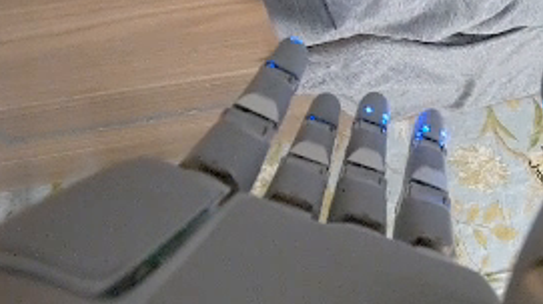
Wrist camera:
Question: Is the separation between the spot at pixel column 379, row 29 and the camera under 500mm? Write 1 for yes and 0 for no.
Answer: 1

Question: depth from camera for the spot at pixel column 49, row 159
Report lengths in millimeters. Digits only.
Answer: 615

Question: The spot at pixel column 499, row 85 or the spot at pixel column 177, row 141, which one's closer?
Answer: spot at pixel column 499, row 85

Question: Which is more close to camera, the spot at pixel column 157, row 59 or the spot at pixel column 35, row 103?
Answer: spot at pixel column 157, row 59

